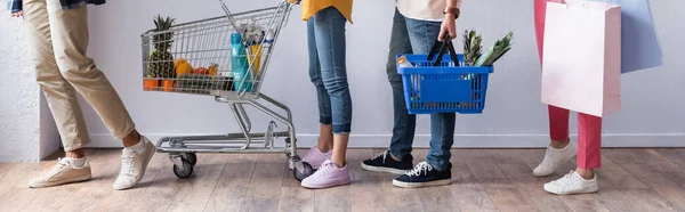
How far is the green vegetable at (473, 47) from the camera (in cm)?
348.4
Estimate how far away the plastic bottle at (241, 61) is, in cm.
364.6
